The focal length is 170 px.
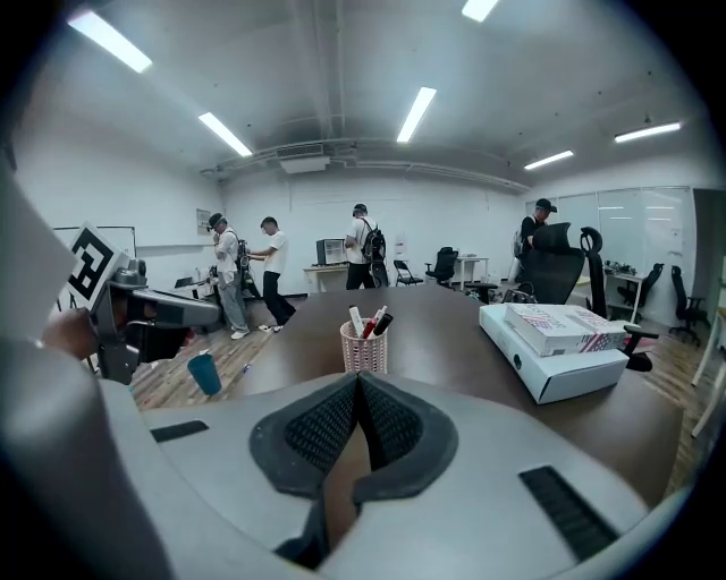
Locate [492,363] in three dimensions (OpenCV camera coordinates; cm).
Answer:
(27.5, 15.9, 29.0)

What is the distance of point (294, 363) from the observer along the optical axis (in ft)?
1.166

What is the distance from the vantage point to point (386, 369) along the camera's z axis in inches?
12.15

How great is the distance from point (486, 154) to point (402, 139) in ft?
7.556

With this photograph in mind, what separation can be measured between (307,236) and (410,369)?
12.278 feet

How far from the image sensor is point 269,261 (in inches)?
84.09

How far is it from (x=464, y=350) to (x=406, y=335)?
0.505 ft

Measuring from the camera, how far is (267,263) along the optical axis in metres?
2.141

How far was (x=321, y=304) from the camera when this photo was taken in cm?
79.5

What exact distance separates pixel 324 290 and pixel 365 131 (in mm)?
3452

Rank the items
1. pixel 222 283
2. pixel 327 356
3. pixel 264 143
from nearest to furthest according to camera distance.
1. pixel 327 356
2. pixel 222 283
3. pixel 264 143

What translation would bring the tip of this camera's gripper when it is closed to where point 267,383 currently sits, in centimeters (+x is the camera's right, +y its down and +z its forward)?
(-17.7, 13.5, 17.8)

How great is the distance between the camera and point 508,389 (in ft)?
0.705

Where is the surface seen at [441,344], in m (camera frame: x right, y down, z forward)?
(0.198, 0.142, 0.387)

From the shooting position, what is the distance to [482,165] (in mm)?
3123

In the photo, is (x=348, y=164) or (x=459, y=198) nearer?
(x=348, y=164)

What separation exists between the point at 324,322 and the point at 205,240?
4109 mm

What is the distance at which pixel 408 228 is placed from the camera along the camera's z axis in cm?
366.1

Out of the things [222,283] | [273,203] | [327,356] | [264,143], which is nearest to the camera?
[327,356]

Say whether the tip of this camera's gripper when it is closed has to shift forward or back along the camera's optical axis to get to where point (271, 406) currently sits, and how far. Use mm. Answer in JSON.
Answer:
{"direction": "back", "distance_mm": 50}

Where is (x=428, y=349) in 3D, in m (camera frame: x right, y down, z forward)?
(0.158, 0.147, 0.378)

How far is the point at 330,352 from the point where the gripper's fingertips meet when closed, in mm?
313

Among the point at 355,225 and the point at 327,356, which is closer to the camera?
the point at 327,356

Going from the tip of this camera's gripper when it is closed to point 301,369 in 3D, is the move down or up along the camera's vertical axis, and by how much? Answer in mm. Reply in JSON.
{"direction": "down", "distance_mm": 123}

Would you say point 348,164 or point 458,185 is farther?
point 458,185

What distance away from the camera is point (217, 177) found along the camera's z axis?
2918 millimetres

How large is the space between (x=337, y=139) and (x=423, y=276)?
3281mm
